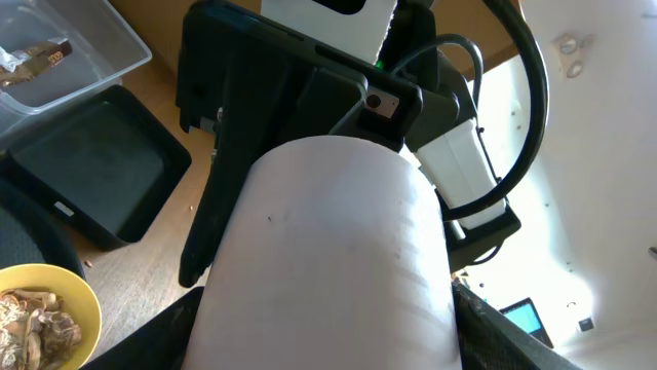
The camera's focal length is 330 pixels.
- Given point 642,346 and point 422,239, return the one closer to the camera.
- point 422,239
- Give me the direct distance from point 26,258 to point 422,239. Use centimetres.
- approximately 46.5 centimeters
- Tell me the distance from the viewpoint to point 627,69. Use centimetres.
- approximately 204.0 centimeters
- How far is it from point 627,69 over to point 302,109 in centimetres?
- approximately 276.4 centimeters
